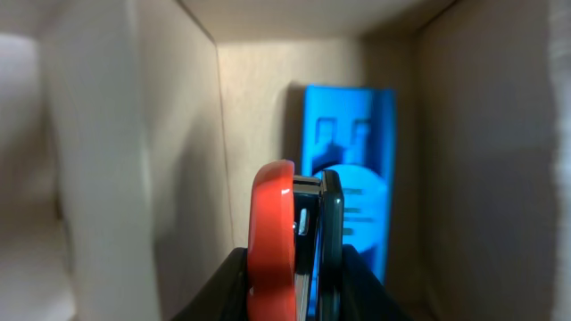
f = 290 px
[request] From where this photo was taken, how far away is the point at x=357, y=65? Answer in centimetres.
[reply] 18.8
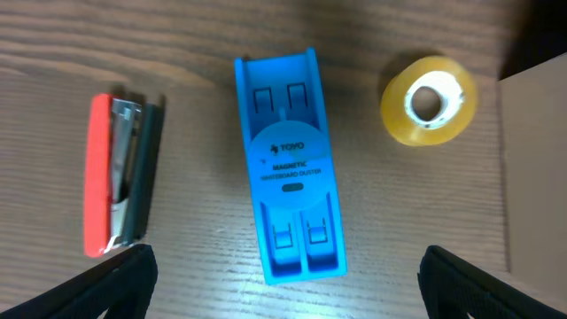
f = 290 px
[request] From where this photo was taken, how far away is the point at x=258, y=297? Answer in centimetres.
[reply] 19.7
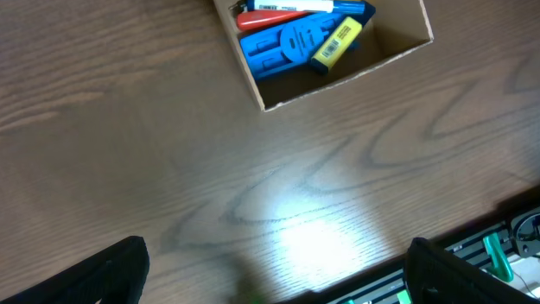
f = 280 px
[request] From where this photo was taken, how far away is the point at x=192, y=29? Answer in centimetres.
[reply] 35.6
